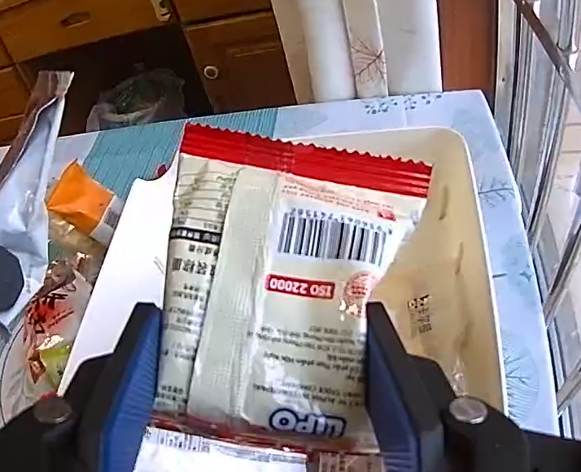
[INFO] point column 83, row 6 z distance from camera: 38.4 in
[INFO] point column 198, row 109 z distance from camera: 59.4 in
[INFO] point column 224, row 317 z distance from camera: 4.4 in
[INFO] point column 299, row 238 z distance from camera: 4.6 in
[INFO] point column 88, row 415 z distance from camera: 3.1 in
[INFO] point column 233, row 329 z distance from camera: 4.4 in
